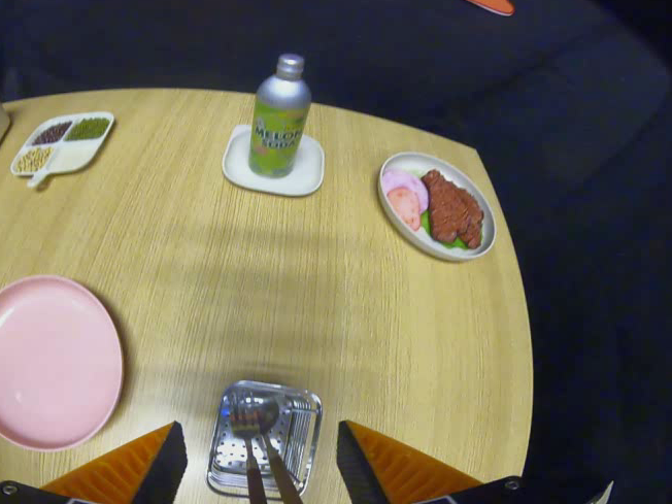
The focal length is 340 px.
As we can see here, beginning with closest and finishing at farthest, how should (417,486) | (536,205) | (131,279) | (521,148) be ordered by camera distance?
(417,486) → (131,279) → (521,148) → (536,205)

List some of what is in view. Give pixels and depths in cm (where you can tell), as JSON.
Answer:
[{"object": "bench", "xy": [212, 261], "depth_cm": 35.1}, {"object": "shiny wire cutlery holder", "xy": [231, 455]}, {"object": "bare pink plate", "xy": [43, 361], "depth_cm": 22.3}, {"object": "fork", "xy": [256, 488]}]

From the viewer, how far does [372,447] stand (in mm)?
109

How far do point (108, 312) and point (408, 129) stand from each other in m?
0.599

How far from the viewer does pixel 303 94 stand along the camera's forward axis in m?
0.320

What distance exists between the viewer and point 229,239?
0.373 metres

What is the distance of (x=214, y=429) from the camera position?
0.245m

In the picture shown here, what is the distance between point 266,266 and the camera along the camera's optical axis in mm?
367

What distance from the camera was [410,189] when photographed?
0.474m

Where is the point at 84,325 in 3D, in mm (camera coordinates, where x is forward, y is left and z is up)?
(259, 247, -78)

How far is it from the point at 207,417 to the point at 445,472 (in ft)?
0.810

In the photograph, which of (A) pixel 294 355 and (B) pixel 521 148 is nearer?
(A) pixel 294 355

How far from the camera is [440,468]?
0.090m

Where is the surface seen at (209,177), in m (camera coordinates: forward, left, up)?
(0.415, 0.160, 0.117)

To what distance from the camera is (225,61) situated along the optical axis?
0.546m

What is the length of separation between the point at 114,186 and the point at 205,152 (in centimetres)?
13.9

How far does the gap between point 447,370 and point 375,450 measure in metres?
0.288

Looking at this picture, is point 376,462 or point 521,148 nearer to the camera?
point 376,462
